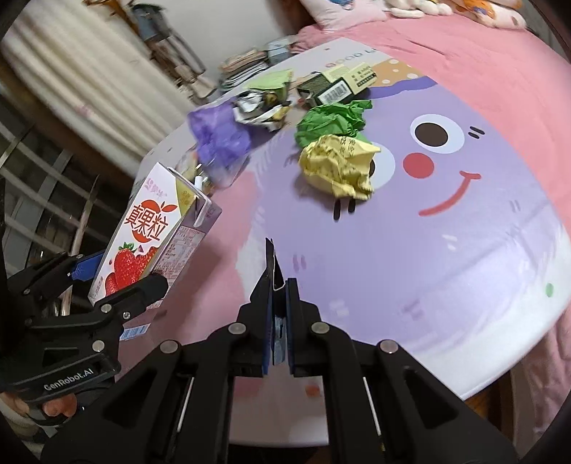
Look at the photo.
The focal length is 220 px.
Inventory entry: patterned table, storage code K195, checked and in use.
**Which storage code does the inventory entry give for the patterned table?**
The storage code given for the patterned table is K195.

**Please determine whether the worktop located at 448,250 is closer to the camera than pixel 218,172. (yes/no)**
yes

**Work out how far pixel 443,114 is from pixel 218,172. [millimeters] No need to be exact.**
around 306 millimeters

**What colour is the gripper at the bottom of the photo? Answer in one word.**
Black

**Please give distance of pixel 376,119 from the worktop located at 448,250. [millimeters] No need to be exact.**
around 175 millimeters

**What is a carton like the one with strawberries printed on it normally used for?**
It is normally used to hold a drink or other food product.

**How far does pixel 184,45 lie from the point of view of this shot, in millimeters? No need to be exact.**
around 756 millimeters

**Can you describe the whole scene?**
A black gripper is working over a table with a glossy, colourful cartoon print, and a carton with strawberries on it is at the left. Crumpled wrappers and small packages are gathered towards the far end of the table. Soft toys sit on a pink surface in the background.

